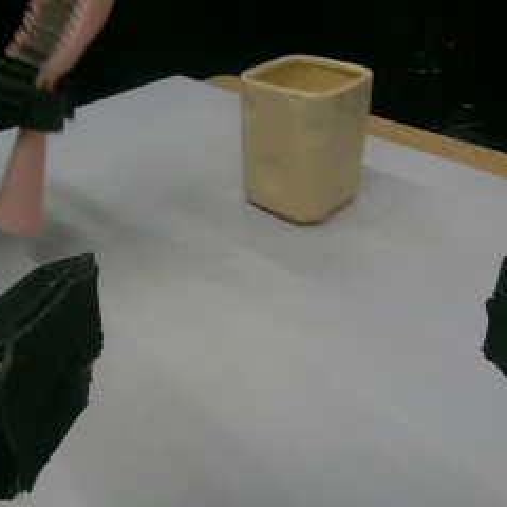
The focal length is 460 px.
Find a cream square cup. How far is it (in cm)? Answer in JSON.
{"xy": [288, 184], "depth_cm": 35.3}
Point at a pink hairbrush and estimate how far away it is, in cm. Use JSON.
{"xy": [62, 26], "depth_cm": 23.3}
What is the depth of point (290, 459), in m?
0.222
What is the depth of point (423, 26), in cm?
175.9
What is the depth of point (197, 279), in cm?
32.9
